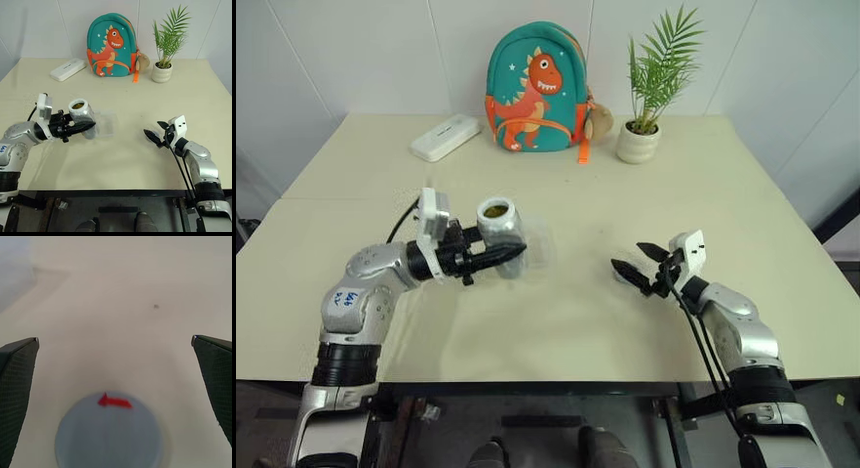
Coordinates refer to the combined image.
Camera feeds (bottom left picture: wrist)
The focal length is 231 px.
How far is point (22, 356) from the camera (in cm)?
8.3
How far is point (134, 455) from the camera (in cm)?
10.4
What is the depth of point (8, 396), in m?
0.07
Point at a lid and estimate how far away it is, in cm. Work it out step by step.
Pixel: (109, 432)
Edges: (57, 431), (161, 431)
Span in pixels = 161 - 57 = 104 px
Physical span ≈ 5.1 cm
Distance from the camera = focal length * physical span / span in pixels = 231 * 5.1 / 104 = 11.3 cm
